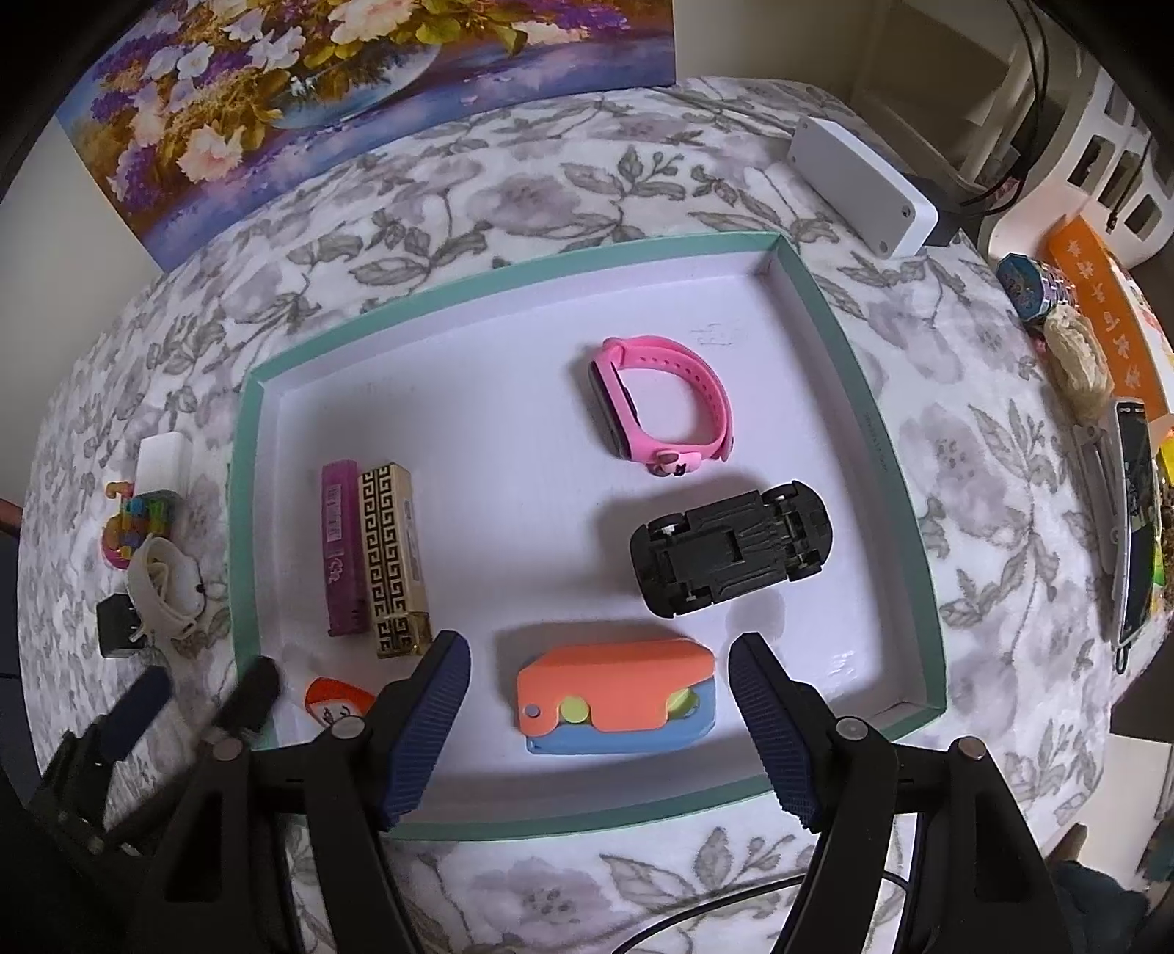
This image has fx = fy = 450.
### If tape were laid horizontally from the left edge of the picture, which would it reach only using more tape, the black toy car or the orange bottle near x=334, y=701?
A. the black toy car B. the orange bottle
A. the black toy car

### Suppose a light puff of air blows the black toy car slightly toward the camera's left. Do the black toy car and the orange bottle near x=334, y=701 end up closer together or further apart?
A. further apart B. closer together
B. closer together

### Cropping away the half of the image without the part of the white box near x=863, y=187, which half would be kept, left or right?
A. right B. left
A. right

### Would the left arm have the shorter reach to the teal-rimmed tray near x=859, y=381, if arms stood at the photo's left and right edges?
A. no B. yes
A. no

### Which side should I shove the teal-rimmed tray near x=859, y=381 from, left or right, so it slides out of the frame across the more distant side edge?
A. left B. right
B. right

